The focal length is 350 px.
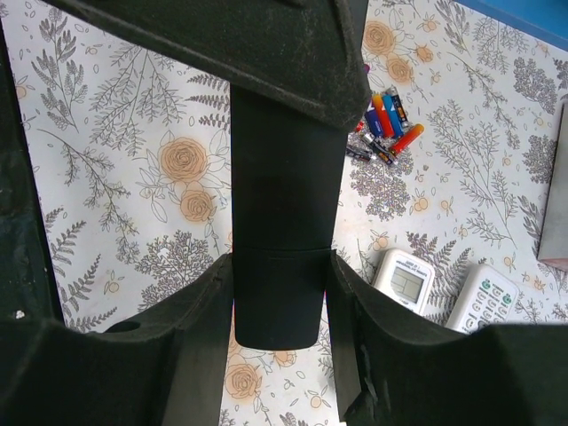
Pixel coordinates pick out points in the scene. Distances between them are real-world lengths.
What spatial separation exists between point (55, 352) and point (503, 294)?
0.367m

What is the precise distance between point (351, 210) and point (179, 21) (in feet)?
0.853

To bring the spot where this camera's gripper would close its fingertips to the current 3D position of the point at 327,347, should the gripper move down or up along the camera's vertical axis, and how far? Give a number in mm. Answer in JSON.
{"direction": "down", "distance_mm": 92}

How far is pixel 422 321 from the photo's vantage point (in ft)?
0.257

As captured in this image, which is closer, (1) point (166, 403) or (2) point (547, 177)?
(1) point (166, 403)

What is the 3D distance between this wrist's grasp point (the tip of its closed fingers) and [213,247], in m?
0.152

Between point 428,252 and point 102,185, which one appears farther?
point 428,252

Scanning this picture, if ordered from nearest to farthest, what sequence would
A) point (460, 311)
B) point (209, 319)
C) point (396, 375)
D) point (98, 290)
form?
point (396, 375), point (209, 319), point (98, 290), point (460, 311)

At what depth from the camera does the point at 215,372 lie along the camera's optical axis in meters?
0.092

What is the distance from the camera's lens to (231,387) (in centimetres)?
27.5

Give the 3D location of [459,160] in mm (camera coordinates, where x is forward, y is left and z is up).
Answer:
(357, -180, 58)

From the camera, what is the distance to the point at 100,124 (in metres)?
0.286

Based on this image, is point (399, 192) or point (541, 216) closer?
point (399, 192)

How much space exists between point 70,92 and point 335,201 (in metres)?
0.270

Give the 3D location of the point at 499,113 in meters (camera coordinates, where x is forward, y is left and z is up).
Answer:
(0.379, -0.236, 0.114)

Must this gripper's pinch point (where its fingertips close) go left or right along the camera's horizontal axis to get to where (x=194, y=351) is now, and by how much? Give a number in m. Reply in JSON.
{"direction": "left", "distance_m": 0.017}

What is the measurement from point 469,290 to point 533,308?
0.094 m

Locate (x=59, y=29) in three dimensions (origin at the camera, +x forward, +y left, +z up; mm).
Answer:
(291, 190, 158)

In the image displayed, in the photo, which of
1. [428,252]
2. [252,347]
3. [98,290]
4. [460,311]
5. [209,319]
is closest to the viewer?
[209,319]

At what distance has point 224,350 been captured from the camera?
10.6 cm

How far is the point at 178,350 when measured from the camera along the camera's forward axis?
0.203 feet

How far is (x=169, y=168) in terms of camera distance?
0.293 meters

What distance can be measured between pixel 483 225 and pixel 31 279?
404mm

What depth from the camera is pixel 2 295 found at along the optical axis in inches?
9.96

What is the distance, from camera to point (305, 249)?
0.130 metres

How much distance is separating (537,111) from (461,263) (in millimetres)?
208

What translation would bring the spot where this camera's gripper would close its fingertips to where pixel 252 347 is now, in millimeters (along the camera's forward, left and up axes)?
(4, 13, -38)
